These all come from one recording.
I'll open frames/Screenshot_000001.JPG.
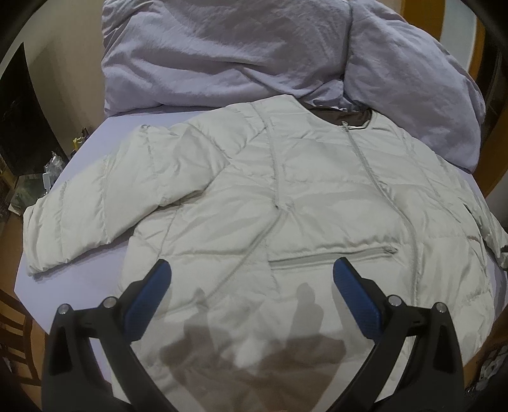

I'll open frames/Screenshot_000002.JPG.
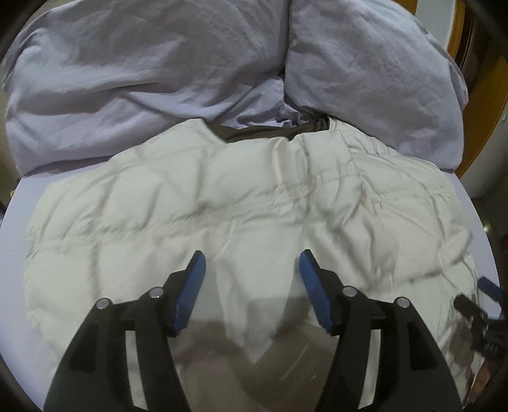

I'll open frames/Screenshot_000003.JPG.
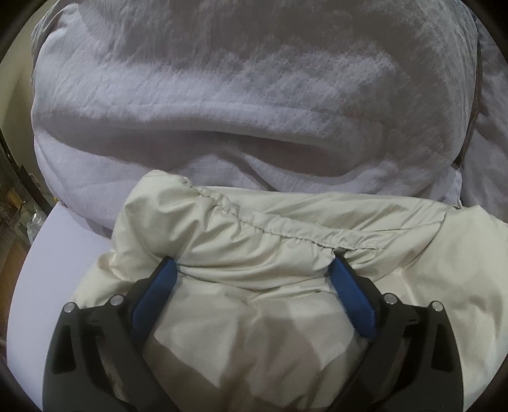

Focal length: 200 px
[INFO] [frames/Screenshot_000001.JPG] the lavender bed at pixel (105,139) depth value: 0.338m.
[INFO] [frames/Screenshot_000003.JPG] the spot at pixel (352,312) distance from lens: 0.082m.
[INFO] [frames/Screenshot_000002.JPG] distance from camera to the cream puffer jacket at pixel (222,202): 0.139m.
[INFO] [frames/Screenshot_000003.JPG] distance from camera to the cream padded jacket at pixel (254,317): 0.095m.
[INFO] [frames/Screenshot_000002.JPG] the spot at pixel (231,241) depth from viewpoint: 0.127m.
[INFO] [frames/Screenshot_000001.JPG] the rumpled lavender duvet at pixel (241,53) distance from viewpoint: 0.306m.
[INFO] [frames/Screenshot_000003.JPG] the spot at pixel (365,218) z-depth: 0.115m.
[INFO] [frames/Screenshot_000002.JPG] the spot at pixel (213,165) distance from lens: 0.153m.
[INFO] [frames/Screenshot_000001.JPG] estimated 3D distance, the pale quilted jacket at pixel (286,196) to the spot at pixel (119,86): 0.480m.
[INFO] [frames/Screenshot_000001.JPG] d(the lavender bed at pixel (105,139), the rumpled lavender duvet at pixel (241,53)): 0.354m.
